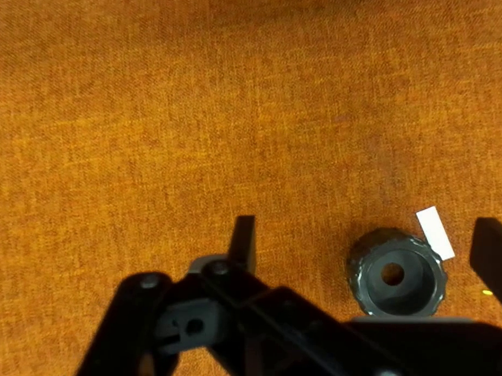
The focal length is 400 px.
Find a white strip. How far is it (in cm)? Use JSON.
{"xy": [428, 216], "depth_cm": 26.6}
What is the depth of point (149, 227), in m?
0.268
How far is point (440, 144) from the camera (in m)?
0.265
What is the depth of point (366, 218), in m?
0.267
